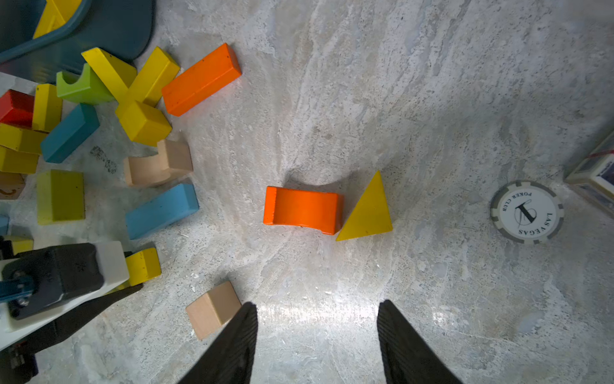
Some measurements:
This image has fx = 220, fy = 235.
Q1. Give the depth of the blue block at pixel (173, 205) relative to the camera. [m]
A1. 0.220 m.

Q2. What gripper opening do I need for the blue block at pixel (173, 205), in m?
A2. 0.030 m.

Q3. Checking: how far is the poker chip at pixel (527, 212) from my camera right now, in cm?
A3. 15.1 cm.

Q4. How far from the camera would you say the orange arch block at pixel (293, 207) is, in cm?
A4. 17.7 cm.

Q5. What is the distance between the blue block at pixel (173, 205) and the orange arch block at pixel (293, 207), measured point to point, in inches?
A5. 5.2 in.

